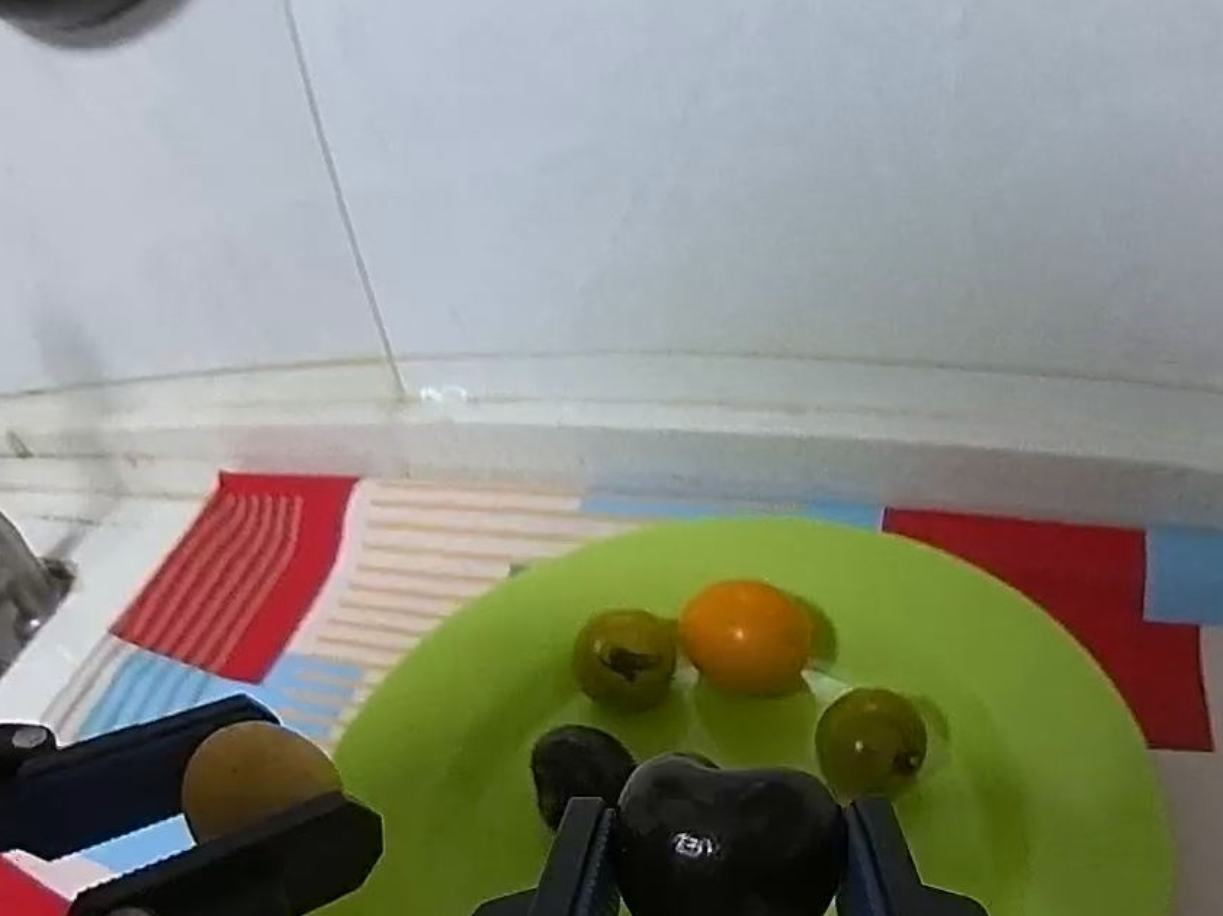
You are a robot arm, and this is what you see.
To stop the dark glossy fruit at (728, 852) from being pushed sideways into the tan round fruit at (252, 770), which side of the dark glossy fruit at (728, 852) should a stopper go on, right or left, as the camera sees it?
Left.
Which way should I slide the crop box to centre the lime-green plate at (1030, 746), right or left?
Right.
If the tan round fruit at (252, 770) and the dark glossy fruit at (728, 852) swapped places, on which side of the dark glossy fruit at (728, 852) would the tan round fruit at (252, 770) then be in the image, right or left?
Right.
